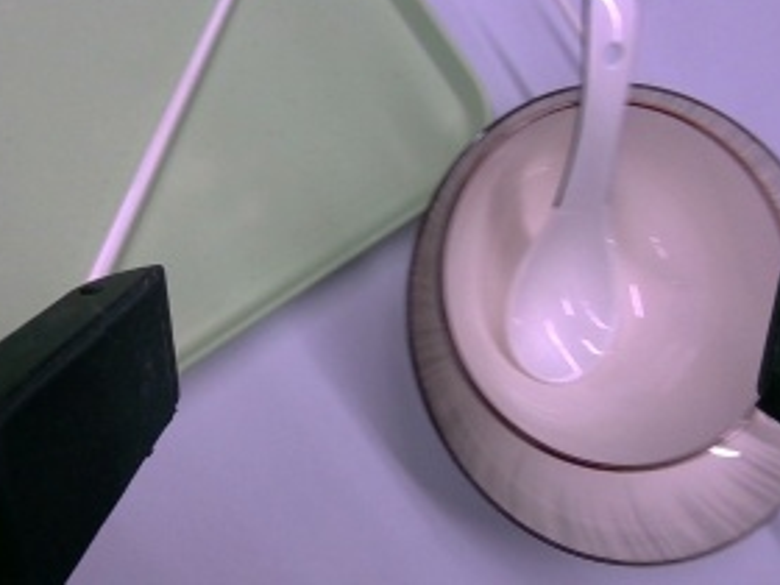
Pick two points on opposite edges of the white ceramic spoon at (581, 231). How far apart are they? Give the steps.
Actual span ≈ 12.9 cm
Endpoints: (544, 380), (637, 10)
Apparent span = √((637 - 544)² + (380 - 10)²) = 382 px
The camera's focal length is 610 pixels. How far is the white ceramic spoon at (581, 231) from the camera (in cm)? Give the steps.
Distance from the camera = focal length · actual span / apparent span = 610 · 12.9 / 382 = 20.6 cm
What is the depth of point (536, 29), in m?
0.273
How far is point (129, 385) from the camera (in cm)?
7.7
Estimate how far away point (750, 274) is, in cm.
20.3
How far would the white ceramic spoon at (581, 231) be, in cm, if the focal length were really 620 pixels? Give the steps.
Distance from the camera = focal length · actual span / apparent span = 620 · 12.9 / 382 = 20.9 cm
